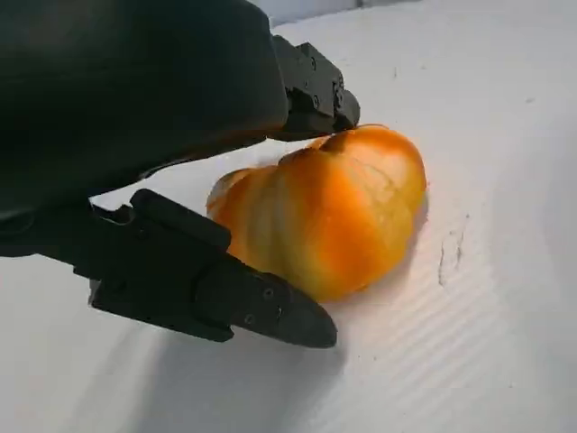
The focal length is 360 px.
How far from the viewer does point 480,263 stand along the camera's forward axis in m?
0.150

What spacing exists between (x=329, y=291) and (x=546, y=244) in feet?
0.308

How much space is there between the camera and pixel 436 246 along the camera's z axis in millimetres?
162

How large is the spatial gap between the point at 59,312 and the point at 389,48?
0.332 metres

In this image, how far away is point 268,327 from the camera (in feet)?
0.338

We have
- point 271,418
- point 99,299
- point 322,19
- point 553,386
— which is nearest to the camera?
point 99,299

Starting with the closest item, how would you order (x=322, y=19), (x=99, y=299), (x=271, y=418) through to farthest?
(x=99, y=299) → (x=271, y=418) → (x=322, y=19)

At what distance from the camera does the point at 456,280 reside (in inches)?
5.82

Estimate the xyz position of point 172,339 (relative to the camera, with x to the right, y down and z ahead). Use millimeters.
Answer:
(-59, 60, 174)

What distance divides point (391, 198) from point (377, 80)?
180 millimetres

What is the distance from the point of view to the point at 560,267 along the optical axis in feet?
0.454

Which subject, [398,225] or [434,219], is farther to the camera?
[434,219]

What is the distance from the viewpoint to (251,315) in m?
0.100

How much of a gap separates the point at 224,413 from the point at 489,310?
111 millimetres

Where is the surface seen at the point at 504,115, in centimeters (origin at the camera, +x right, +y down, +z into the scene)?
(12.6, -6.1, 21.0)

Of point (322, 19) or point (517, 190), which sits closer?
point (517, 190)

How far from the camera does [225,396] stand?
0.145m

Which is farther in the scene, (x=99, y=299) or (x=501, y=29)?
(x=501, y=29)

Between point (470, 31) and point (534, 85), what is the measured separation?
107mm

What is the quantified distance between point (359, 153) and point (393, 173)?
0.017 metres

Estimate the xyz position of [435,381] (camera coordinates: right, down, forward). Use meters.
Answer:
(0.050, 0.058, 0.124)

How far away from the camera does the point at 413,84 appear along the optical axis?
0.878 ft

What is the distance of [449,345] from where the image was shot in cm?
13.1
